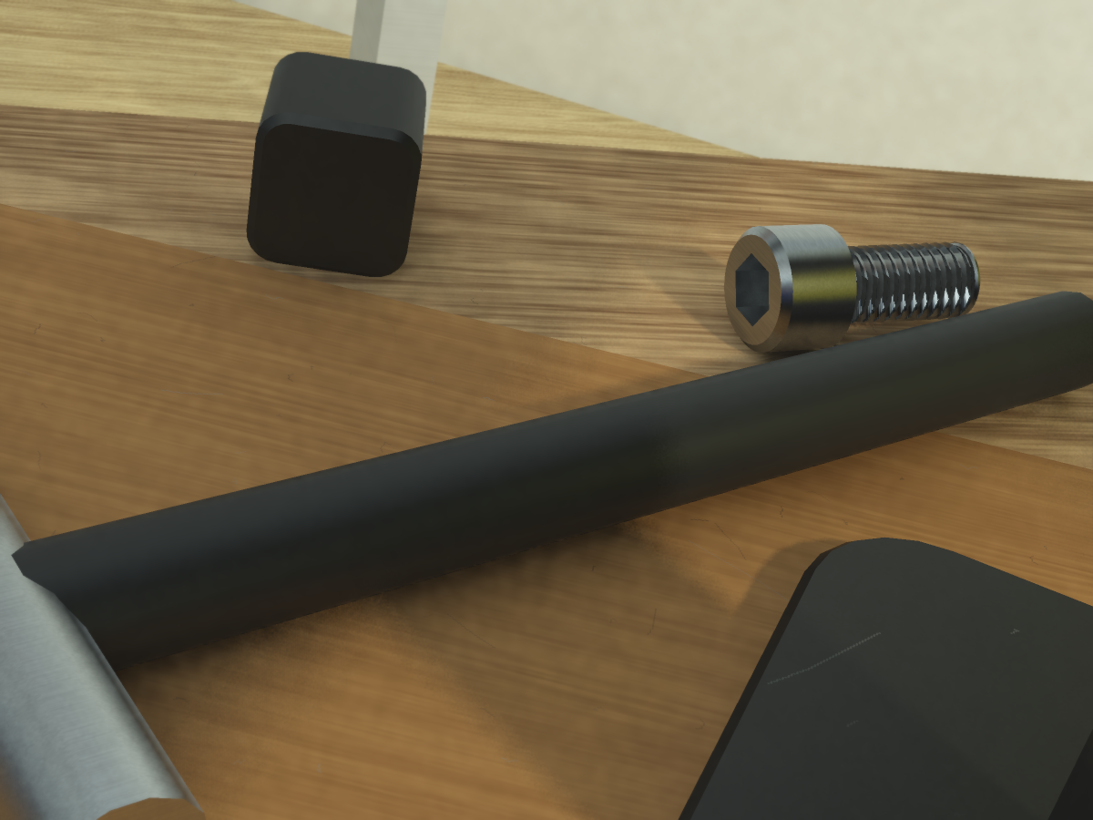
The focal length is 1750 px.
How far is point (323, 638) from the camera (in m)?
0.319
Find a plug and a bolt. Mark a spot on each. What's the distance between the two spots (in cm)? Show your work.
Plug: pixel (337, 165), depth ≈ 41.0 cm
Bolt: pixel (838, 285), depth ≈ 41.9 cm
Difference across the image ≈ 12.2 cm
Depth difference = 41.9 - 41.0 = 0.9 cm
Distance = √(difference across the image² + depth difference²) = √(12.2² + 0.9²) = 12.2 cm
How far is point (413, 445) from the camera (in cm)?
37.4
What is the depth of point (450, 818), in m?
0.289
